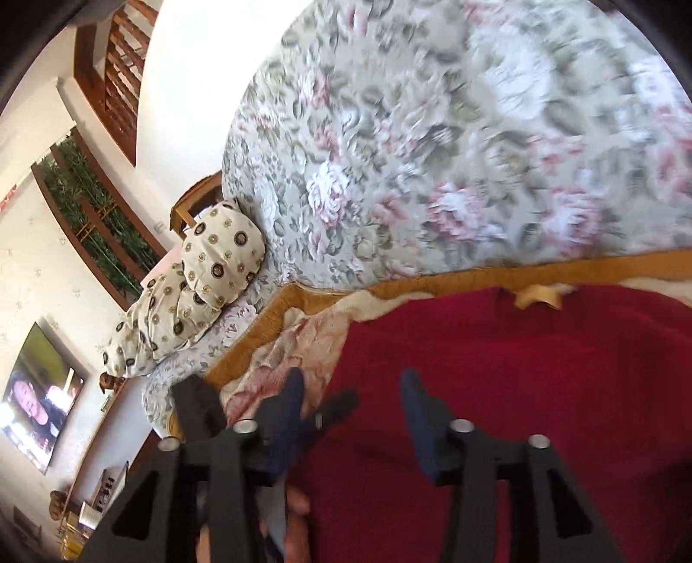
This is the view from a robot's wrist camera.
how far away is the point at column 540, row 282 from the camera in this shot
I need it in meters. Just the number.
0.242
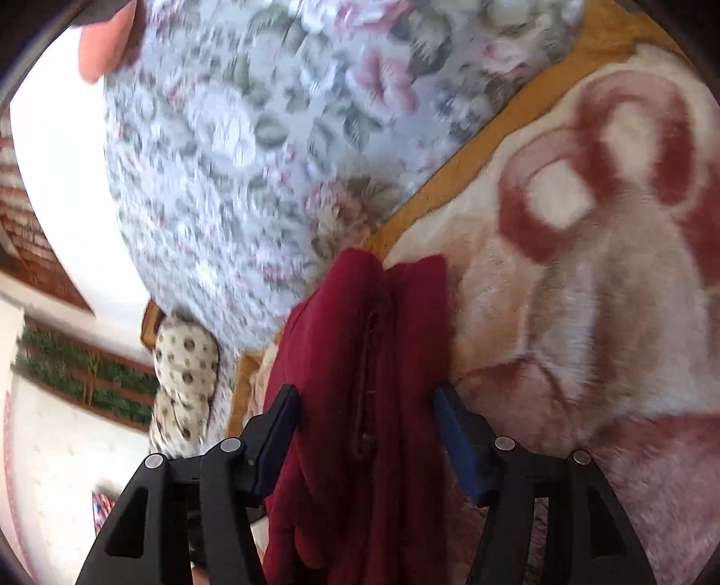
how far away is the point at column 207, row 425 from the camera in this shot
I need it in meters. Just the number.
0.677
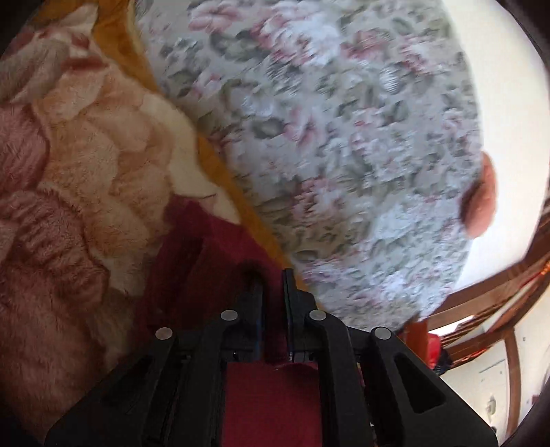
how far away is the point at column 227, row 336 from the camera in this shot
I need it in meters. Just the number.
0.069
